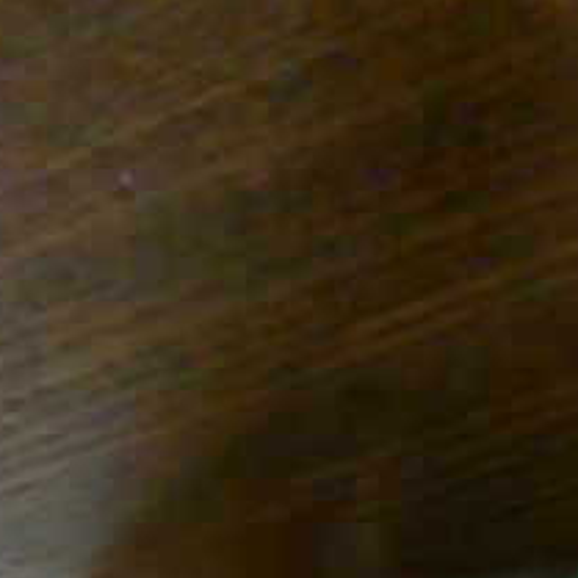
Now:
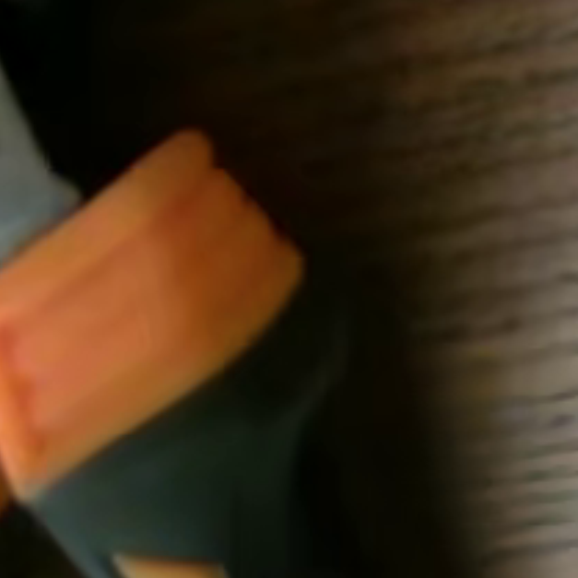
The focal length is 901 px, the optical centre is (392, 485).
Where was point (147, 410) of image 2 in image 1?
out of view
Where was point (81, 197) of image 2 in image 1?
out of view
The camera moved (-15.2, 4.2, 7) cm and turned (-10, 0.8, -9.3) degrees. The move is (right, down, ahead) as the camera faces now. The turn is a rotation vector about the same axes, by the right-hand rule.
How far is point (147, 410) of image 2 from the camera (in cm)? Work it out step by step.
In image 1: out of view, so can't triangulate
Estimated depth ≈ 5.3 cm
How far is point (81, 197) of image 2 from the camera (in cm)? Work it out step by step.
In image 1: out of view, so can't triangulate
Estimated depth ≈ 5.2 cm
